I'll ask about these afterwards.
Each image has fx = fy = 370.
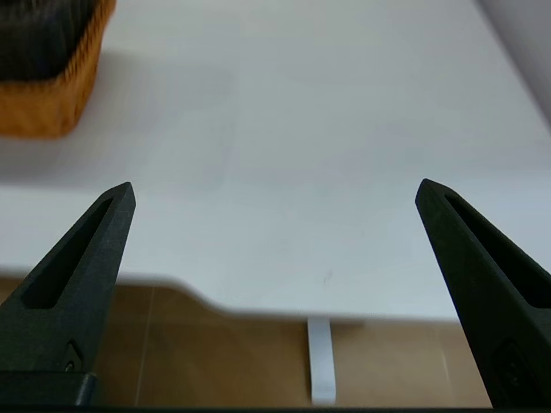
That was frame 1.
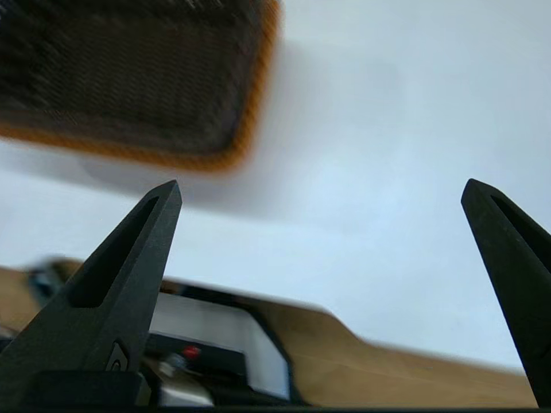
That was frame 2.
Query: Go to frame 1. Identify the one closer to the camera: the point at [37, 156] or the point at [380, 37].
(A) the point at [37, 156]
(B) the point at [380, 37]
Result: (A) the point at [37, 156]
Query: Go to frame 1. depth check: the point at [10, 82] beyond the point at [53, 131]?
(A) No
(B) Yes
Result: (A) No
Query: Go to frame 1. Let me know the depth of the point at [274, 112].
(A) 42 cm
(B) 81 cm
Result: (A) 42 cm
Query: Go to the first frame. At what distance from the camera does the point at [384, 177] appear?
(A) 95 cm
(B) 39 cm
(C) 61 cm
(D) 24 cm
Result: (B) 39 cm
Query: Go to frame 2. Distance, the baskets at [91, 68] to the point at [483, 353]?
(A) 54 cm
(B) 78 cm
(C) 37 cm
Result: (A) 54 cm
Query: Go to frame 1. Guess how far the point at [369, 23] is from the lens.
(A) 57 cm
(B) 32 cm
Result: (A) 57 cm
